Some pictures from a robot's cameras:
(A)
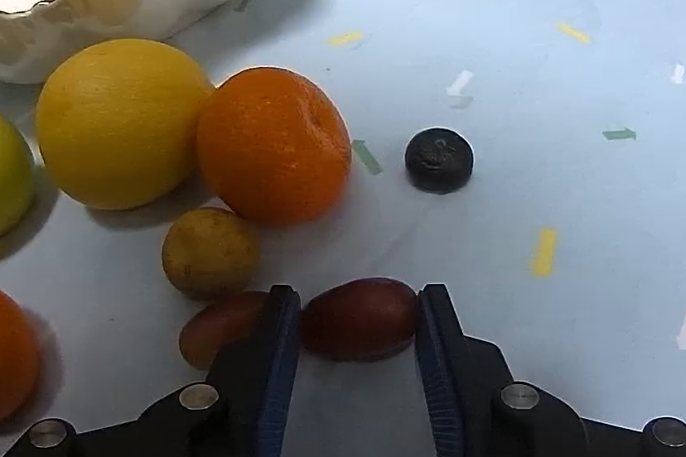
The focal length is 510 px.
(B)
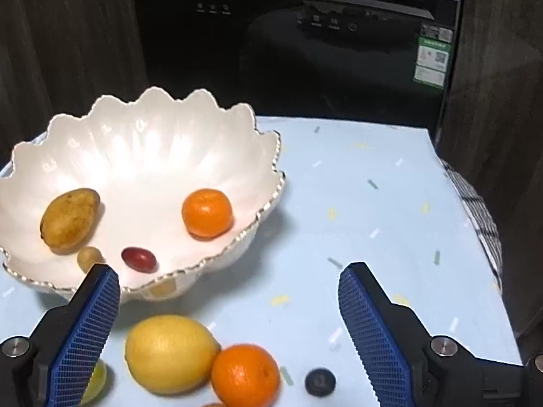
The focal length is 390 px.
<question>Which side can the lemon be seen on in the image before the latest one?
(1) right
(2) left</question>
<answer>2</answer>
